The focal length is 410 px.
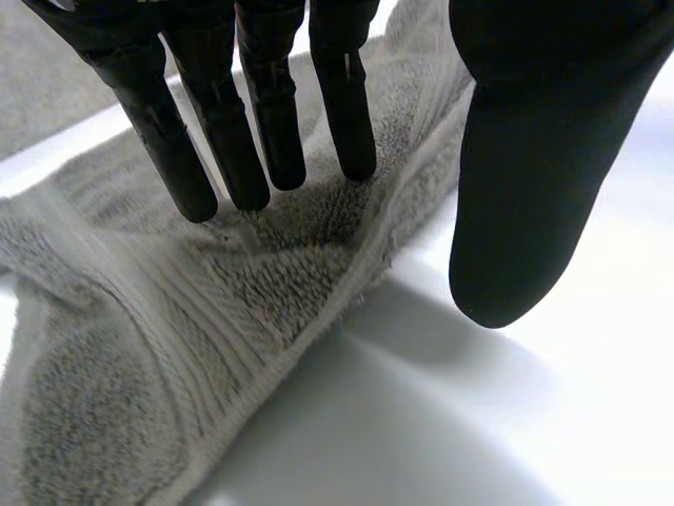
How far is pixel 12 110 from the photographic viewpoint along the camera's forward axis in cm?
56.5

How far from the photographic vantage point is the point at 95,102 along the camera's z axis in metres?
0.620

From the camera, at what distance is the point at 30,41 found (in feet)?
1.811

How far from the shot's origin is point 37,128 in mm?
589

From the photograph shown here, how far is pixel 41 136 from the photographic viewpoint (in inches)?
23.37

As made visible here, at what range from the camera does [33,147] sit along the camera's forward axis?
0.585m

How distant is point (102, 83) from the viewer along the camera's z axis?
2.023 feet
